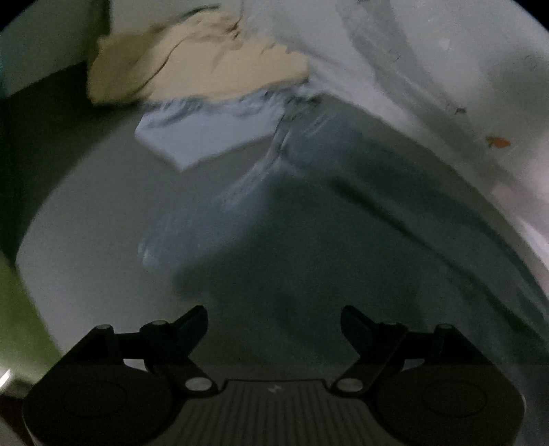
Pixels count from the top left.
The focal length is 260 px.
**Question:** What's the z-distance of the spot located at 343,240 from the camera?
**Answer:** 26 centimetres.

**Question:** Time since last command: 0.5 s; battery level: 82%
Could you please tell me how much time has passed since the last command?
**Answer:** It has been 0.5 s since the last command.

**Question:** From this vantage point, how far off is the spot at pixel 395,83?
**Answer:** 49 centimetres.

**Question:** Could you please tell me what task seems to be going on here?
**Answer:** The gripper seems to be handling pieces of fabric, perhaps to fold or sort them.

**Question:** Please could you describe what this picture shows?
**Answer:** A blurry wrist-camera view shows a dark gripper with two open fingers at the bottom, above a dark bluish-grey cloth on a grey surface, with tan and pale bluish fabric behind it.

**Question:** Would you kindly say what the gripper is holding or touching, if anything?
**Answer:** The gripper's fingers are open and do not appear to be holding anything.

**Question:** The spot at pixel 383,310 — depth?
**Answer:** 22 centimetres.

